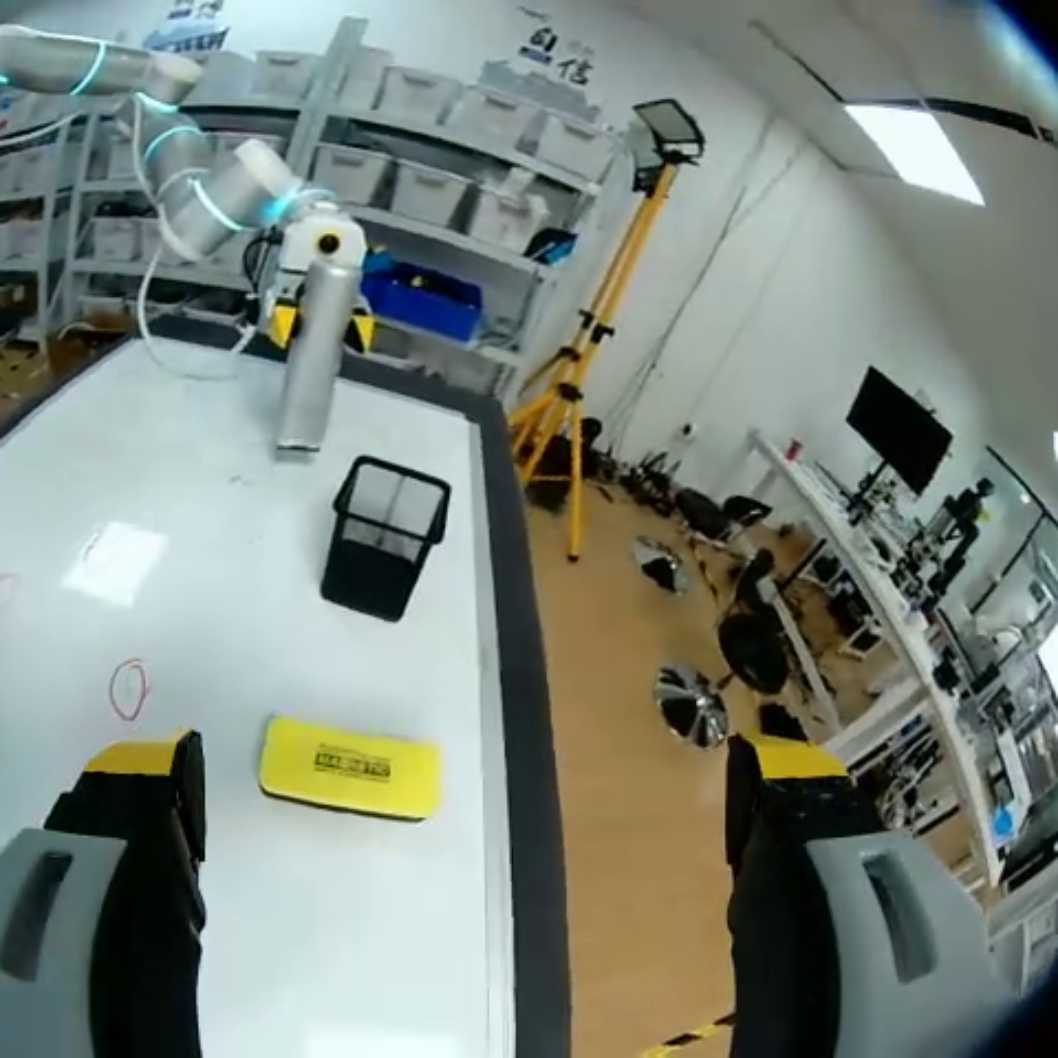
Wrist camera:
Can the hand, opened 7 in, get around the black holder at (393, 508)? yes
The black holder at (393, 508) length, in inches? 4.7 in
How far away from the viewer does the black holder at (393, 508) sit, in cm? 37.8 cm
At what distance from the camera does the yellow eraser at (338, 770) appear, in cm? 24.5 cm
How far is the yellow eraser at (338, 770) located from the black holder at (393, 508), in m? 0.211 m
